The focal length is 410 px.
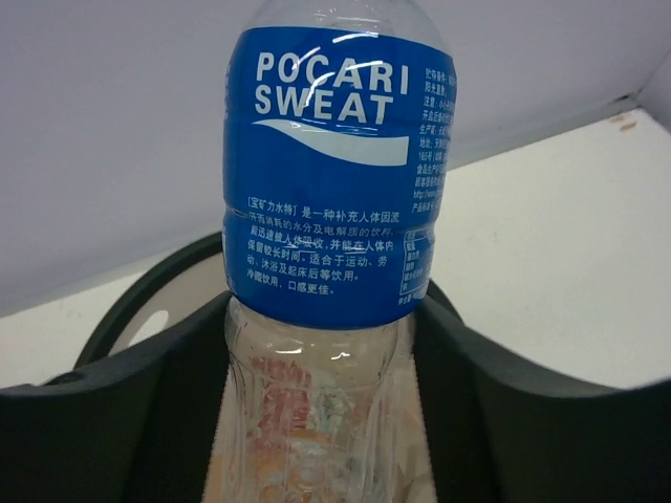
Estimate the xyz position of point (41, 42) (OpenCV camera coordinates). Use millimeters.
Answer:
(-215, -152, 290)

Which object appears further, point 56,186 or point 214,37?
point 56,186

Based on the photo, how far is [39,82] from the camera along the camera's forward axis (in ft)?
1.014

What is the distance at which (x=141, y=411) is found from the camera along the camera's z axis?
0.071 metres

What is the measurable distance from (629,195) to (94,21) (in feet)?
2.018

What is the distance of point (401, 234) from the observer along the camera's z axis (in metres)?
0.100

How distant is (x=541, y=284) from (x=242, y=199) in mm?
456

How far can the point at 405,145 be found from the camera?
92 mm

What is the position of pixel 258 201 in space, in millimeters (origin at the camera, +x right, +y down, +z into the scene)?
(-20, -12, 96)

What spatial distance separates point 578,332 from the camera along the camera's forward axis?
1.451 ft

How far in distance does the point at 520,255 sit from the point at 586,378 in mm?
153

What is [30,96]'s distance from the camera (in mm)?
315

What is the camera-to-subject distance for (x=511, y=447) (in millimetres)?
62

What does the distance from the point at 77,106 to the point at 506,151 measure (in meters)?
0.518

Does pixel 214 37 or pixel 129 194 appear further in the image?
pixel 129 194

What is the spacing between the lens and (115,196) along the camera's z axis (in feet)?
1.385

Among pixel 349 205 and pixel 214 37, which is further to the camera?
pixel 214 37

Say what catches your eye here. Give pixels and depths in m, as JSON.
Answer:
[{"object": "bottle", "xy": [336, 179], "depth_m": 0.090}]
